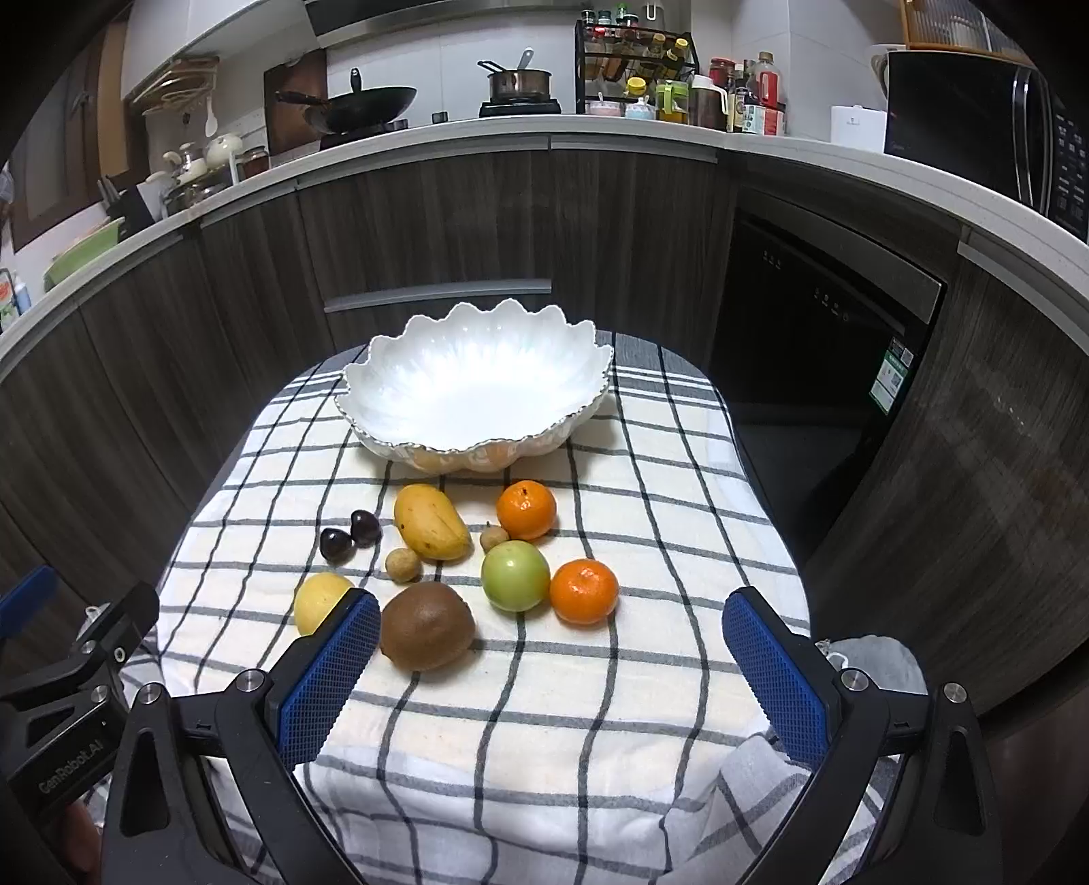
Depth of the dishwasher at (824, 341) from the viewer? 49.3 cm
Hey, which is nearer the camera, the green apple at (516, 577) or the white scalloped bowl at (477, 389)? the green apple
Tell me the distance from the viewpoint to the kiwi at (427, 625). 22.8 cm
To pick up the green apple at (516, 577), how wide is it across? 4.6 cm
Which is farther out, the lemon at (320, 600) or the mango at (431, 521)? the mango
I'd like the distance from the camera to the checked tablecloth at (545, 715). 22.9 cm
